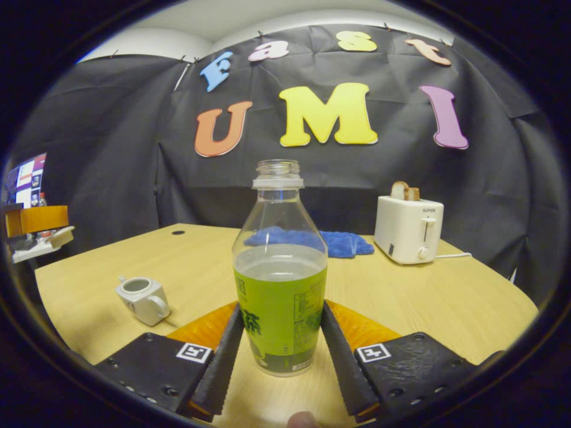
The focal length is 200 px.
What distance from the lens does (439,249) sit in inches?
16.91

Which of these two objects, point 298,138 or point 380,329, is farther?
point 298,138

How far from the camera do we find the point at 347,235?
565 millimetres

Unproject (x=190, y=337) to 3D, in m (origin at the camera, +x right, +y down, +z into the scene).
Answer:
(-0.052, 0.076, 0.072)

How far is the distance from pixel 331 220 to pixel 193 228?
0.583m

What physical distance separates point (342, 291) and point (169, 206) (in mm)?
1043

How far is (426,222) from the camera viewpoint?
1.102 feet

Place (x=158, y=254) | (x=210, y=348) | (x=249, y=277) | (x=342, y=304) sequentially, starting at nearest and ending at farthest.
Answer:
(x=210, y=348) → (x=249, y=277) → (x=342, y=304) → (x=158, y=254)

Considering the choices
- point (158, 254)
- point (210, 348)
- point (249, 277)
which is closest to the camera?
point (210, 348)

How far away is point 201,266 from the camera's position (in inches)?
15.55

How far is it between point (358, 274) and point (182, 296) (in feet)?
1.131

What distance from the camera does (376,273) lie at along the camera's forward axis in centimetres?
35.9

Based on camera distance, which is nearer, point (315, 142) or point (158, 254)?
point (158, 254)

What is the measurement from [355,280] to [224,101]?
40.37 inches

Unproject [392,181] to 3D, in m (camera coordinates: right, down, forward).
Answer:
(0.351, -0.123, 0.549)

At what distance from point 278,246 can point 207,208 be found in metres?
0.829

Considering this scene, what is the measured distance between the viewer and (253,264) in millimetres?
100

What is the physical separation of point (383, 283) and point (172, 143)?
4.007ft

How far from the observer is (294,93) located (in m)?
0.639

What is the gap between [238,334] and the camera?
0.101 m

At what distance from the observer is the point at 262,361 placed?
10.9 cm

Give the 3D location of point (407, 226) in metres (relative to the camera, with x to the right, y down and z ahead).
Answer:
(0.270, 0.029, 0.361)

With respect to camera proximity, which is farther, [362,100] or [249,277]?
[362,100]
